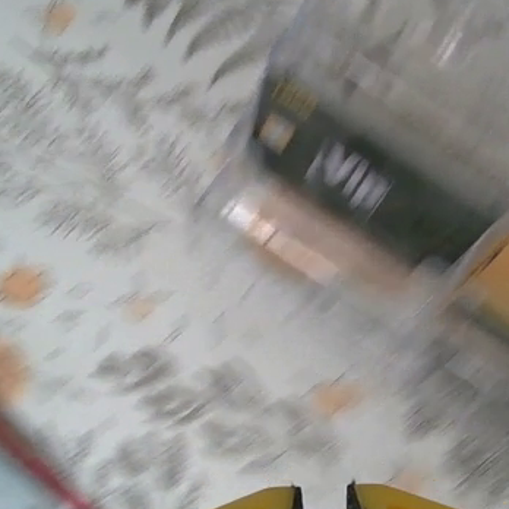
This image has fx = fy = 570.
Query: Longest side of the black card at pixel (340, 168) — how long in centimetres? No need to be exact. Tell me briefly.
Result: It's about 9 centimeters long.
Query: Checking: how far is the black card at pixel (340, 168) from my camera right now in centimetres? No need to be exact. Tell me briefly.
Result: Roughly 21 centimeters.
